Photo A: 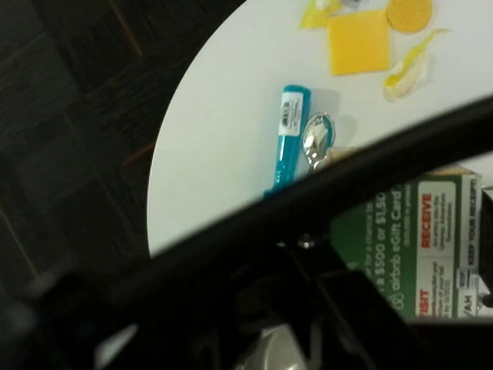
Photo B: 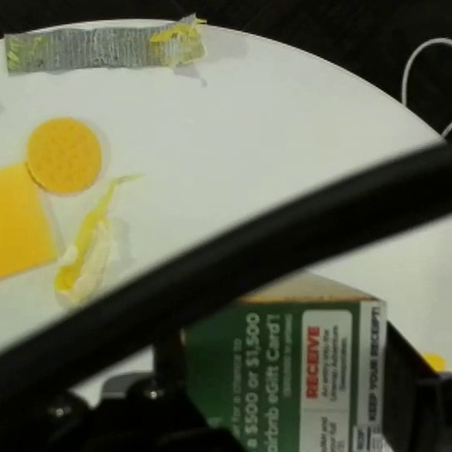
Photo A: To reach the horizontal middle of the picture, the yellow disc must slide left.
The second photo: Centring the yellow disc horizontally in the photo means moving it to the right.
